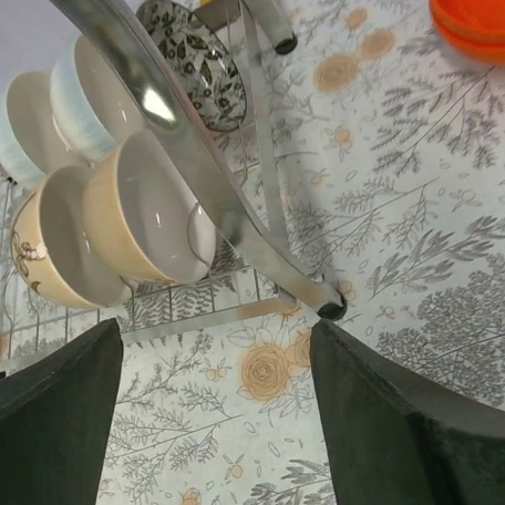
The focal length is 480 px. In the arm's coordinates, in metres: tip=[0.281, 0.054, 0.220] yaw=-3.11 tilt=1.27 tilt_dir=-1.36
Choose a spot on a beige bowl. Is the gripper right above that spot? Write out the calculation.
Beige bowl: pixel (64, 271)
Spot straight below the gripper: (378, 391)
Error right in the picture ≈ -0.179 m
Error up in the picture ≈ 0.081 m
Picture right, in the arm's axes = (cos(yaw), sin(yaw)) = (cos(-3.11), sin(-3.11)) = (-1.000, -0.032)
Picture up, in the arm's axes = (-sin(yaw), cos(yaw)) = (0.032, -1.000)
Move = error right * picture right + error up * picture up = -0.179 * (-1.000, -0.032) + 0.081 * (0.032, -1.000) = (0.182, -0.075) m
New position = tip + move = (0.281, 0.054) + (0.182, -0.075) = (0.463, -0.021) m
Length of the move = sqrt(0.182^2 + (-0.075)^2) = 0.197 m
Lined up (within 0.02 m)? 0.197 >= 0.02, so no
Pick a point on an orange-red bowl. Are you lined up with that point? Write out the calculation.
Orange-red bowl: pixel (497, 54)
Spot straight below the gripper: (378, 391)
Error right in the picture ≈ 0.108 m
Error up in the picture ≈ 0.198 m
Picture right, in the arm's axes = (cos(yaw), sin(yaw)) = (cos(-3.11), sin(-3.11)) = (-1.000, -0.032)
Picture up, in the arm's axes = (-sin(yaw), cos(yaw)) = (0.032, -1.000)
Move = error right * picture right + error up * picture up = 0.108 * (-1.000, -0.032) + 0.198 * (0.032, -1.000) = (-0.102, -0.201) m
New position = tip + move = (0.281, 0.054) + (-0.102, -0.201) = (0.179, -0.147) m
Length of the move = sqrt((-0.102)^2 + (-0.201)^2) = 0.225 m
Lined up (within 0.02 m)? 0.225 >= 0.02, so no
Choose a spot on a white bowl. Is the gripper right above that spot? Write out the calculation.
White bowl: pixel (31, 150)
Spot straight below the gripper: (378, 391)
Error right in the picture ≈ -0.231 m
Error up in the picture ≈ 0.196 m
Picture right, in the arm's axes = (cos(yaw), sin(yaw)) = (cos(-3.11), sin(-3.11)) = (-1.000, -0.032)
Picture up, in the arm's axes = (-sin(yaw), cos(yaw)) = (0.032, -1.000)
Move = error right * picture right + error up * picture up = -0.231 * (-1.000, -0.032) + 0.196 * (0.032, -1.000) = (0.237, -0.189) m
New position = tip + move = (0.281, 0.054) + (0.237, -0.189) = (0.518, -0.135) m
Length of the move = sqrt(0.237^2 + (-0.189)^2) = 0.303 m
Lined up (within 0.02 m)? 0.303 >= 0.02, so no
